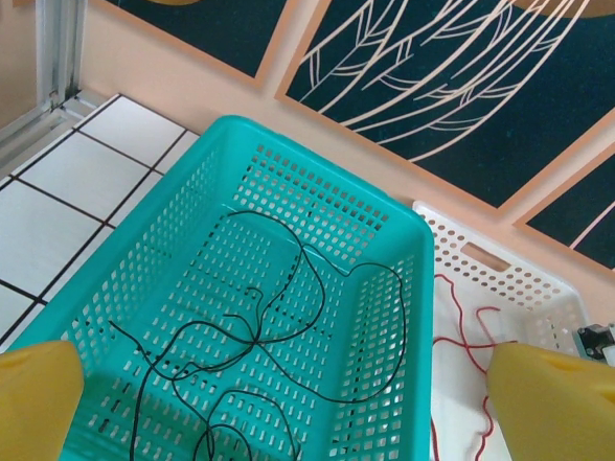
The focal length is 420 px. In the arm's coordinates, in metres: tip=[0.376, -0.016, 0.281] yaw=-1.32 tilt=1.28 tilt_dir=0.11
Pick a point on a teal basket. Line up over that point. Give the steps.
Teal basket: pixel (183, 261)
Spot straight below the gripper: below the picture
Gap right in the picture: about 0.008 m
Gap up in the picture: about 0.221 m
Picture right, in the arm's axes = (cos(yaw), sin(yaw)) = (cos(-1.32), sin(-1.32)) = (0.248, -0.969)
Picture up, in the arm's axes = (-sin(yaw), cos(yaw)) = (0.969, 0.248)
Move = gap right * picture right + gap up * picture up = 0.008 * (0.248, -0.969) + 0.221 * (0.969, 0.248) = (0.216, 0.047) m
Goal = tip + move = (0.376, -0.016) + (0.216, 0.047) = (0.592, 0.031) m
Length of the move = sqrt(0.216^2 + 0.047^2) = 0.221 m
Lined up to begin with (within 0.02 m)? 0.221 >= 0.02, so no
